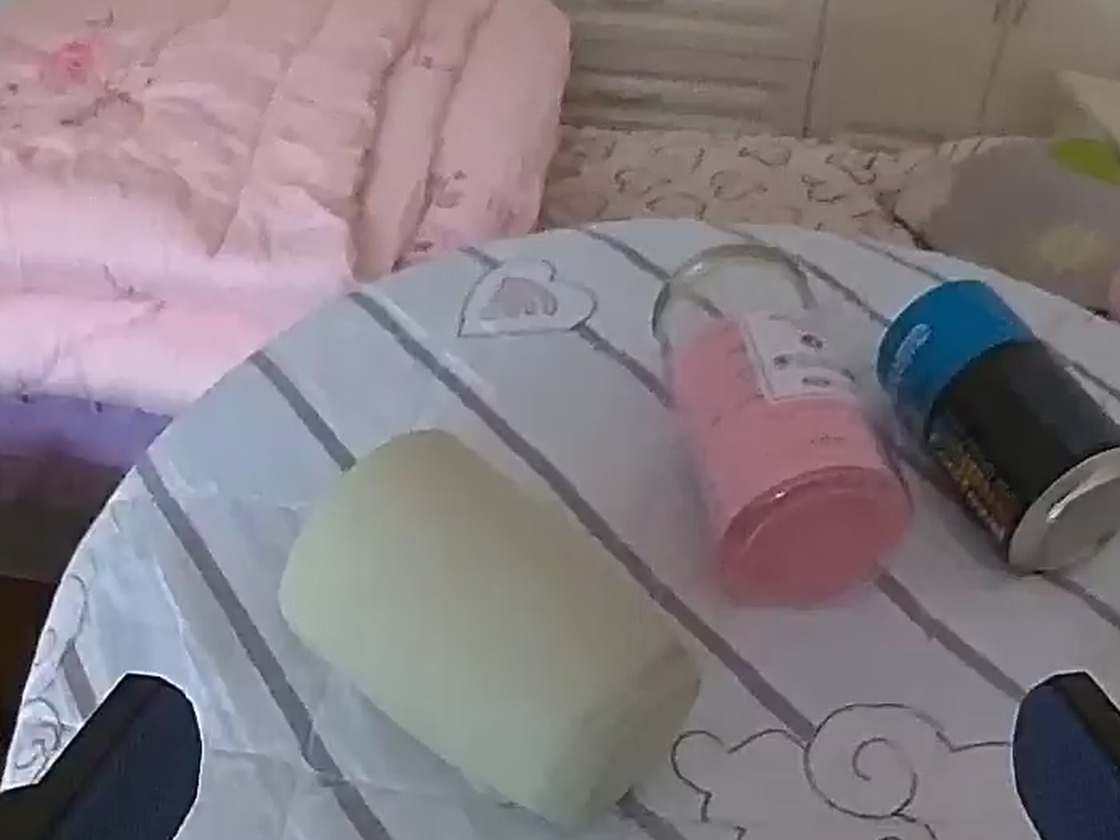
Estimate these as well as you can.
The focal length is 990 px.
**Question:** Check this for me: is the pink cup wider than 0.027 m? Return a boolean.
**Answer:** True

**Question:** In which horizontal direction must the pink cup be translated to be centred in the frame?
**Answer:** left

